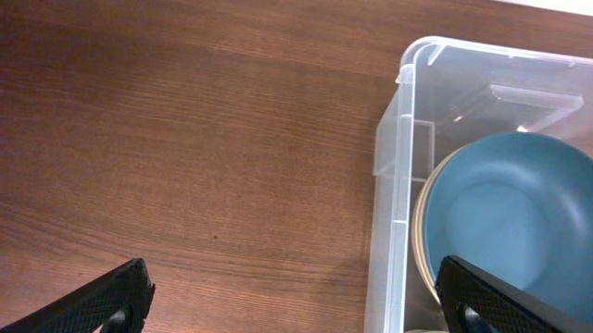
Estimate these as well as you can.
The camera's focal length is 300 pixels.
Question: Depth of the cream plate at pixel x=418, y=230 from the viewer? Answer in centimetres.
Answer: 27.6 centimetres

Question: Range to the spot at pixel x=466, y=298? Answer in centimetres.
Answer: 8.0 centimetres

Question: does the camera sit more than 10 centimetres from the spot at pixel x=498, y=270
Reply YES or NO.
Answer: YES

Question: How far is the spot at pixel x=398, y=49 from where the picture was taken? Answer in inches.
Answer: 15.7 inches

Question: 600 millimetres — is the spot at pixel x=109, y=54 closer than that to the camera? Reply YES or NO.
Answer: YES

